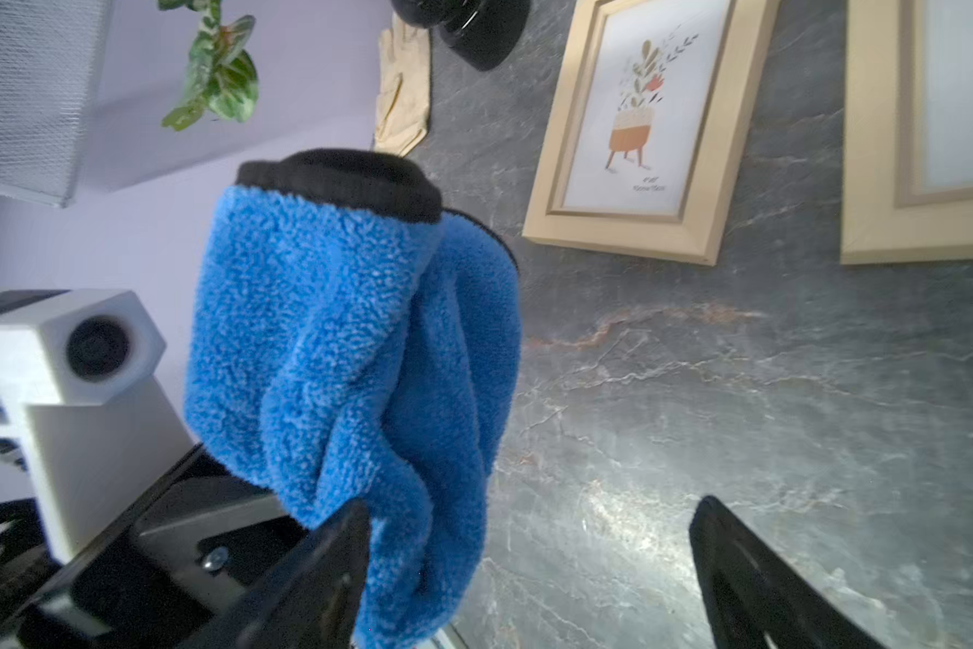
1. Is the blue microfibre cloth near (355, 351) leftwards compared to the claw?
Yep.
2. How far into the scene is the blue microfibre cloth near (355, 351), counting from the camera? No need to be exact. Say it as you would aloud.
Nine centimetres.
